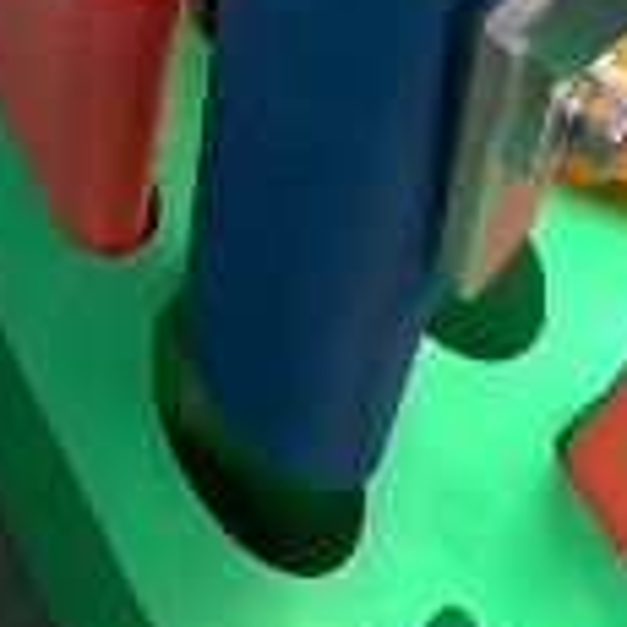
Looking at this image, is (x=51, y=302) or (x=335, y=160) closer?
(x=335, y=160)

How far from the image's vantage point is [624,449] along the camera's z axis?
7.47 inches

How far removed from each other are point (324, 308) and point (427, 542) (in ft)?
0.18

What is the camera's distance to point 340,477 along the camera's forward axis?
0.17 metres

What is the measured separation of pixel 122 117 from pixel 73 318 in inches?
1.30

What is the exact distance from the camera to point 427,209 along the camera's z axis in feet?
0.46

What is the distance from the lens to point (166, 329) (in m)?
0.19

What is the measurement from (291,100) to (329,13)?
13mm

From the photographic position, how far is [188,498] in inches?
6.45

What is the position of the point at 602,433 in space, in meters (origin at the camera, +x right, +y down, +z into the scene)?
(0.064, 0.020, 0.192)

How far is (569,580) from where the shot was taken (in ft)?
0.61

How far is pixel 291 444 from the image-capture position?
161 mm

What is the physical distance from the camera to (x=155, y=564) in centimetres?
15.6

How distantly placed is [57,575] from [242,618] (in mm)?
48

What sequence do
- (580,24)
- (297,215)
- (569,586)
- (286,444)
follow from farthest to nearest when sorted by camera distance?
1. (569,586)
2. (286,444)
3. (297,215)
4. (580,24)

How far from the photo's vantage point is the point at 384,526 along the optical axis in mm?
177

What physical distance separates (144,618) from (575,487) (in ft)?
0.34

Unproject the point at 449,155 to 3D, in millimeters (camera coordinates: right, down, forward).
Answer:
(21, -18, 133)

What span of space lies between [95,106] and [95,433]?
0.05 meters

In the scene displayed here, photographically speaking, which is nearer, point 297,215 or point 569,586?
point 297,215

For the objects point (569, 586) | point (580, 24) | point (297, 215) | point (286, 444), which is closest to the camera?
point (580, 24)

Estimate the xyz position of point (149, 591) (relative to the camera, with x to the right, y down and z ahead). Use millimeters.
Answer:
(-29, 37, 153)

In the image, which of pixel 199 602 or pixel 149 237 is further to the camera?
pixel 149 237
